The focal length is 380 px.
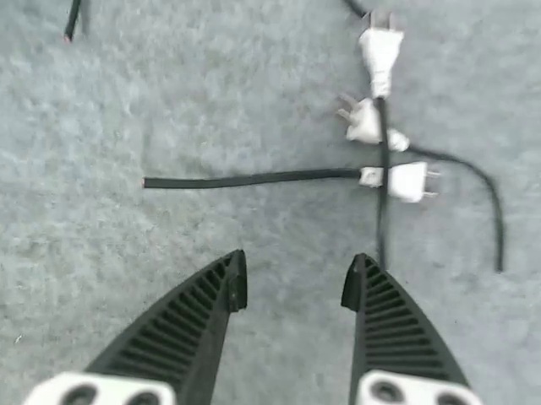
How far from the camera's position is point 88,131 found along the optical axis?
0.205 metres

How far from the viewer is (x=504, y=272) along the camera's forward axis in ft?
0.852

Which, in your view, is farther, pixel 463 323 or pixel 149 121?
pixel 463 323

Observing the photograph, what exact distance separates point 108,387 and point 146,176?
152 millimetres

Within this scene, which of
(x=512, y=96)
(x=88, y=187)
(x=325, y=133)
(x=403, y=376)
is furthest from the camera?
(x=512, y=96)

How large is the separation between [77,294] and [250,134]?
0.419 ft

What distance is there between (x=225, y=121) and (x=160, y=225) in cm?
7.0

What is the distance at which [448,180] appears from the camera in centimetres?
25.1

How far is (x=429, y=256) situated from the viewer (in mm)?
248

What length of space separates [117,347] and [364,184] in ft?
0.581

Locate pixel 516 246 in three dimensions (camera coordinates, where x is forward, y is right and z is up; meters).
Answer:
(0.263, 0.163, -0.030)

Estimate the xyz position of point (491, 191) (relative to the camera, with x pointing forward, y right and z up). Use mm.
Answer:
(258, 144, 7)

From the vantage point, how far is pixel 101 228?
0.205 meters

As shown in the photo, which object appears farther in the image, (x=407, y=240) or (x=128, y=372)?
(x=407, y=240)

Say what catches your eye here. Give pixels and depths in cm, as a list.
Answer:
- loose white two-prong plugs (365, 122): 22.4 cm

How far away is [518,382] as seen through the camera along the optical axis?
26.0cm

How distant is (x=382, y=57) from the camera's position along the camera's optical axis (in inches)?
8.99

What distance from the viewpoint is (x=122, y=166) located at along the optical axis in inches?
8.19
